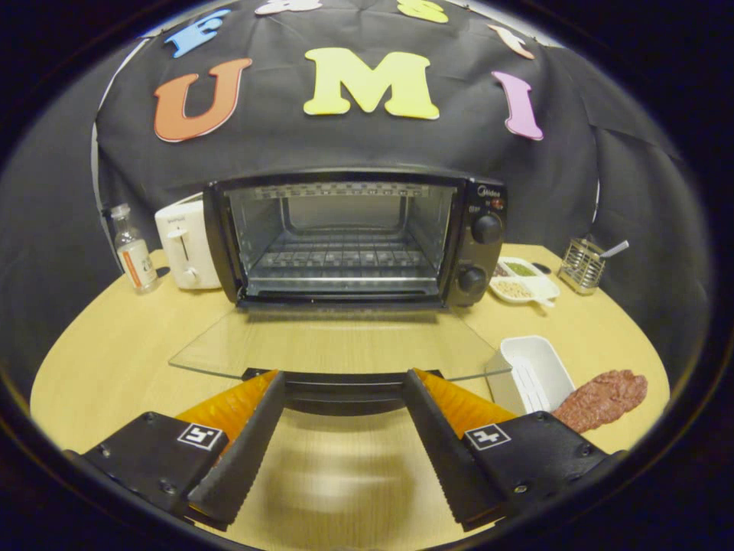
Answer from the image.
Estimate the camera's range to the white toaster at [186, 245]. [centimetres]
Maybe 30.6 centimetres.

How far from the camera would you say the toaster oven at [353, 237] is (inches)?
The toaster oven at [353, 237] sits about 18.9 inches away.

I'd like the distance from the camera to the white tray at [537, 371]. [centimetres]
It's 19.9 centimetres away.

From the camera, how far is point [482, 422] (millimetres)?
Maybe 77 millimetres.

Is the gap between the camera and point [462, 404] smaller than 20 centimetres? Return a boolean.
true

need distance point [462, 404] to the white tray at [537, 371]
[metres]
Around 0.180 metres.

